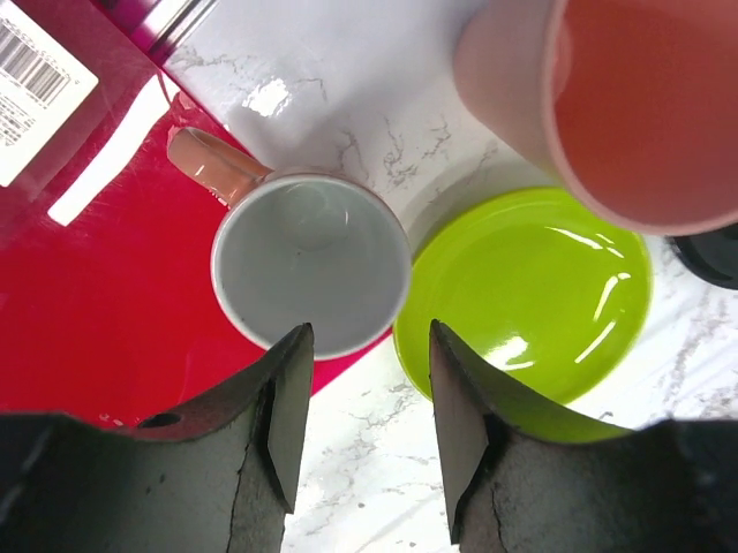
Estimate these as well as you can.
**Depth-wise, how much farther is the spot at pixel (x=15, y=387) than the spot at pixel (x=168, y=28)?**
Depth difference is 0.060 m.

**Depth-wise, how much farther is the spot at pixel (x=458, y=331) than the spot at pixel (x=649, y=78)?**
Depth difference is 0.104 m.

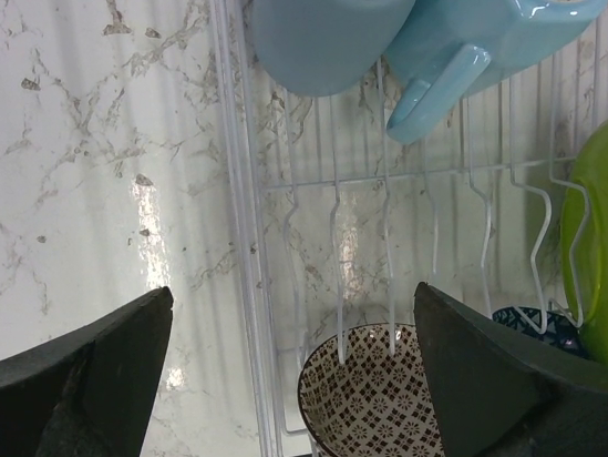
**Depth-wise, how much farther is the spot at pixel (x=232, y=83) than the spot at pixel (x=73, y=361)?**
Depth difference is 0.194 m.

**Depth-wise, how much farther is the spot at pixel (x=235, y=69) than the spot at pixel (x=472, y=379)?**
Depth difference is 0.178 m.

